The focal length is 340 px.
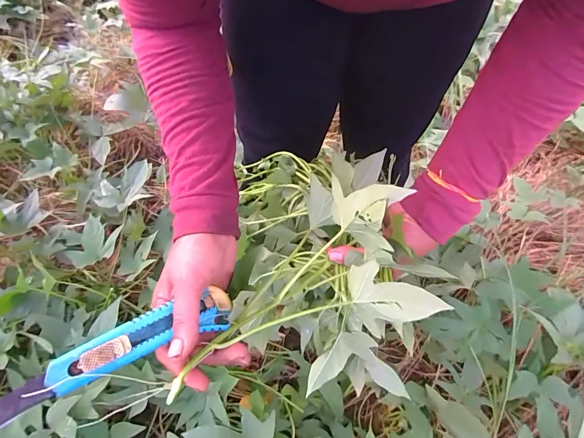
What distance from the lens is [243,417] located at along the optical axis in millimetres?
545

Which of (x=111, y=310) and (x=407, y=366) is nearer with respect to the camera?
(x=111, y=310)

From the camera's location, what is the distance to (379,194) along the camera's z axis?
1.041 feet

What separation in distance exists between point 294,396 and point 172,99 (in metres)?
0.60

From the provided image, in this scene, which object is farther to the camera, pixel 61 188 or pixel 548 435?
pixel 61 188

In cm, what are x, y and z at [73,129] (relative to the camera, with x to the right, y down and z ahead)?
(-67.3, -27.8, 100.0)

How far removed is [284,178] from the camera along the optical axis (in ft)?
1.66

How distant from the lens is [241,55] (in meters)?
0.46

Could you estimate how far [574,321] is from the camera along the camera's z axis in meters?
0.63

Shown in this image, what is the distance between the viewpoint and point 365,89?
21.26 inches

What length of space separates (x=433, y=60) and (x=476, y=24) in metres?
0.07

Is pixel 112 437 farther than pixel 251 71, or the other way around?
pixel 112 437

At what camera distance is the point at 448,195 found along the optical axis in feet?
1.22

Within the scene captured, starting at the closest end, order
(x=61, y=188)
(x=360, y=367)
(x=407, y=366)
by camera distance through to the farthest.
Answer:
(x=360, y=367) < (x=407, y=366) < (x=61, y=188)

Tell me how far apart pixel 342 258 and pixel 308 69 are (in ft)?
0.92

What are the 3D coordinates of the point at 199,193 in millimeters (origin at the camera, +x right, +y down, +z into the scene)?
(-89, -25, 319)

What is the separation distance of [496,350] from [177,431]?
0.54 metres

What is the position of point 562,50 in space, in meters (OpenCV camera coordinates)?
(0.220, -0.138, 0.282)

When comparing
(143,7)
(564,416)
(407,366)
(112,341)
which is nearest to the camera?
(112,341)

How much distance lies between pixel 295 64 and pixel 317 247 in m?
0.26

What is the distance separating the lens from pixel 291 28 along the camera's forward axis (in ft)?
1.48

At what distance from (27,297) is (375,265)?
2.027ft

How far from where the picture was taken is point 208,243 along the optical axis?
0.31 meters
